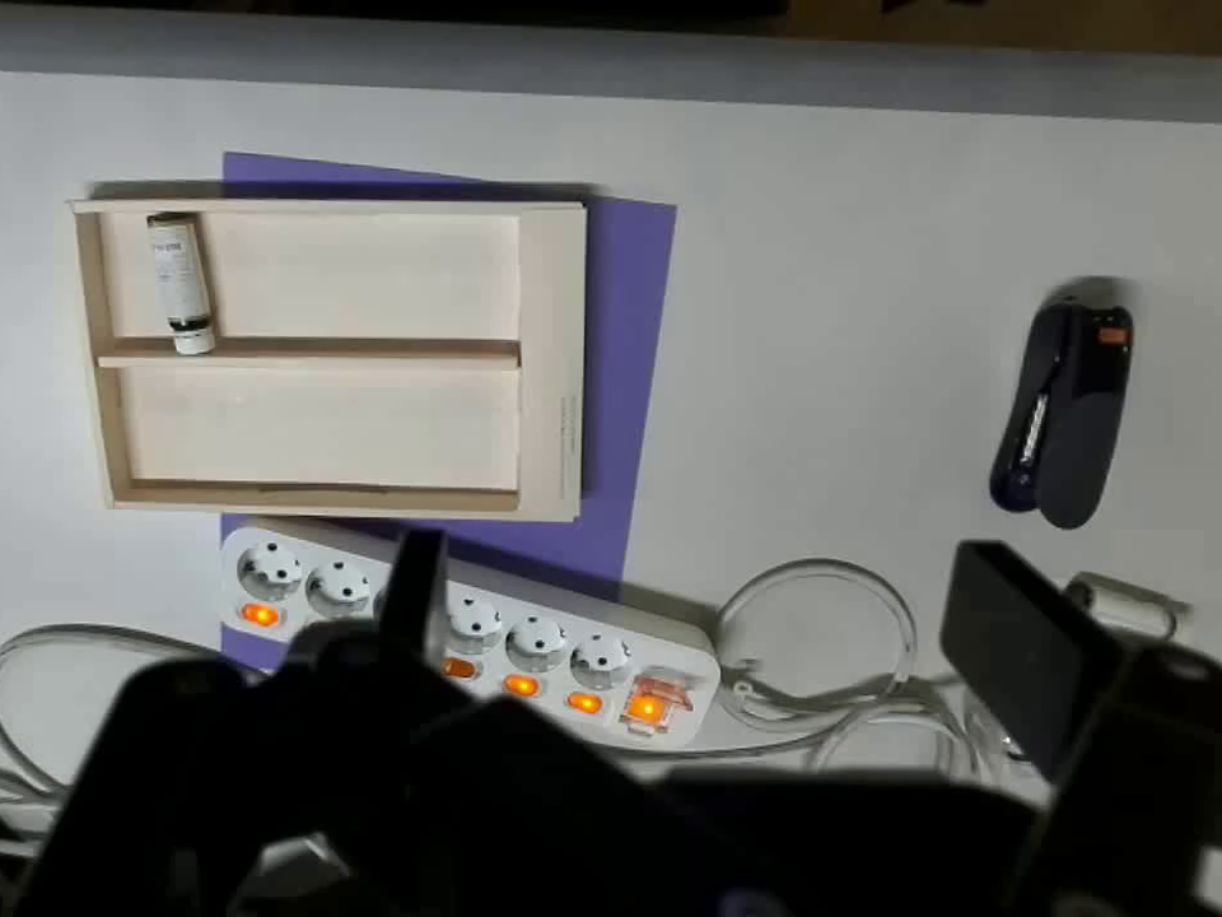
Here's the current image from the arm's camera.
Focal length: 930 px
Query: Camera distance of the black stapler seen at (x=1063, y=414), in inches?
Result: 20.3 in.
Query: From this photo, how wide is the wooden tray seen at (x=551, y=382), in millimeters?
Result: 184 mm.
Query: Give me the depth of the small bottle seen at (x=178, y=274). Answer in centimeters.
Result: 50.8 cm.
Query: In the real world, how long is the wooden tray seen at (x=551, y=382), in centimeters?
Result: 28.2 cm.
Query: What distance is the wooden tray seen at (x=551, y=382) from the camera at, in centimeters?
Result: 54.0 cm.
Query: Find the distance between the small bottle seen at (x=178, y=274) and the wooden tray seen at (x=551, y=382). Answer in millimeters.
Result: 214 mm.
